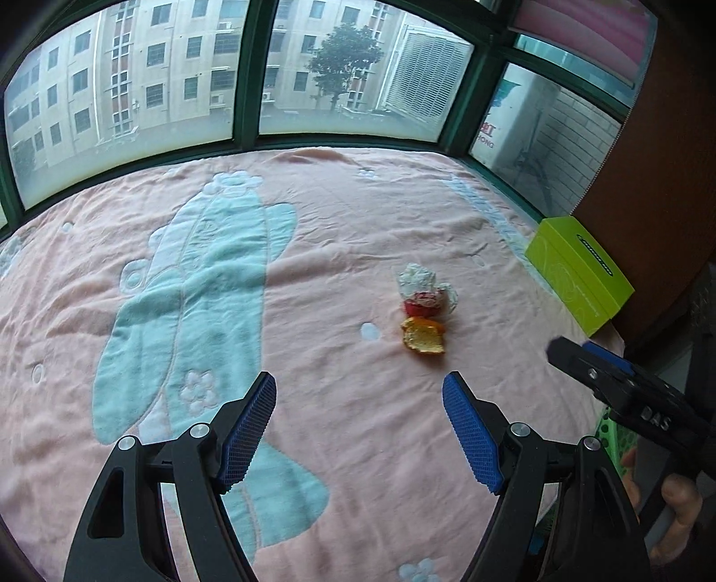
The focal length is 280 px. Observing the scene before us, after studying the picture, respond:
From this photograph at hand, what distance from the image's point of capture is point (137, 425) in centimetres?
15.6

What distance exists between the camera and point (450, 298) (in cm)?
26.6

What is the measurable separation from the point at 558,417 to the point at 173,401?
399 millimetres

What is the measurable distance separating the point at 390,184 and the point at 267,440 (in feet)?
1.53

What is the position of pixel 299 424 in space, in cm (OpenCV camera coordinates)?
(-4.6, 9.4, 19.9)

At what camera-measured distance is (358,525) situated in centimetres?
15.5

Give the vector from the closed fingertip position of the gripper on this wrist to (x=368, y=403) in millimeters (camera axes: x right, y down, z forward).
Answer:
(9, 48, 92)

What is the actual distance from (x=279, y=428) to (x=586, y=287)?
0.48 meters

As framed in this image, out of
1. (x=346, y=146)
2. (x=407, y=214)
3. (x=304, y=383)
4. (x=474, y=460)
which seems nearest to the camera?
(x=474, y=460)

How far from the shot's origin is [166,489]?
13.4 cm

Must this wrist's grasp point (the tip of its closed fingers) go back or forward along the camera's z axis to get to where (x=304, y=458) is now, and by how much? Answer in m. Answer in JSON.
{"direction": "forward", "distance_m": 0.051}

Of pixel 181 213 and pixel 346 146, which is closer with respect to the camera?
pixel 181 213

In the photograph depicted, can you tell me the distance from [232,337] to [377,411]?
0.14m

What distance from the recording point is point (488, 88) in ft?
1.86

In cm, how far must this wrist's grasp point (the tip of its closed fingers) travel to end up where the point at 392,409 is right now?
11.1

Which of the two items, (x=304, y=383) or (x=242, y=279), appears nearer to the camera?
(x=304, y=383)

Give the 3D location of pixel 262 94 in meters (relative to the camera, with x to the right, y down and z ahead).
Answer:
(-0.195, -0.434, 0.421)

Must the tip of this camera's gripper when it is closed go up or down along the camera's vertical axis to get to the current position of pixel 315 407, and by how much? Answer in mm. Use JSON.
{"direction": "down", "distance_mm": 48}

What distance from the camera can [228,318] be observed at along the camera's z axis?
242mm

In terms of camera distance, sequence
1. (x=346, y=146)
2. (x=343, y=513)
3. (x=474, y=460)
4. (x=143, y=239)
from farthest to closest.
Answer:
(x=346, y=146) → (x=143, y=239) → (x=343, y=513) → (x=474, y=460)

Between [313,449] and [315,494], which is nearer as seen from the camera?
[315,494]

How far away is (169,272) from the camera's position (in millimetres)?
257

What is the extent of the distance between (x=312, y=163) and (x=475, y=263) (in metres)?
0.35

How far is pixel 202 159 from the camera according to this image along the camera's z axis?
41.6 centimetres

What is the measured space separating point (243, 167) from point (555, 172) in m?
1.23

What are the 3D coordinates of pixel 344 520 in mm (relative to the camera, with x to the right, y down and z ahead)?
(-9, 158, 156)

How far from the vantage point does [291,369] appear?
8.94 inches
